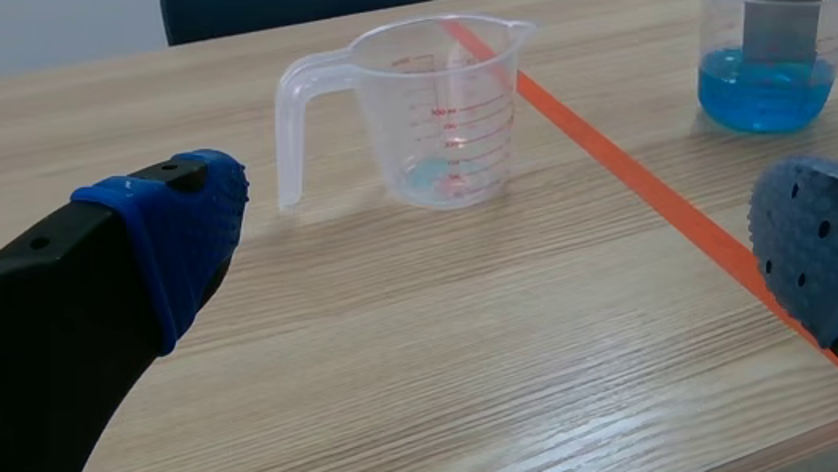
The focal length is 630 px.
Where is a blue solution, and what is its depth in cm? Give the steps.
Pixel: (770, 98)
Edges: (758, 131), (768, 61)
Size in pixels = √((768 − 758)² + (131 − 61)²) = 71 px
True size ≈ 4.3 cm
Distance from the camera = focal length × true size ÷ size in pixels = 630 × 4.3 ÷ 71 = 38.2 cm
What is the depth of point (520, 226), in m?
0.33
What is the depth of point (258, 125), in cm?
46.1
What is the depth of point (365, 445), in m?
0.22
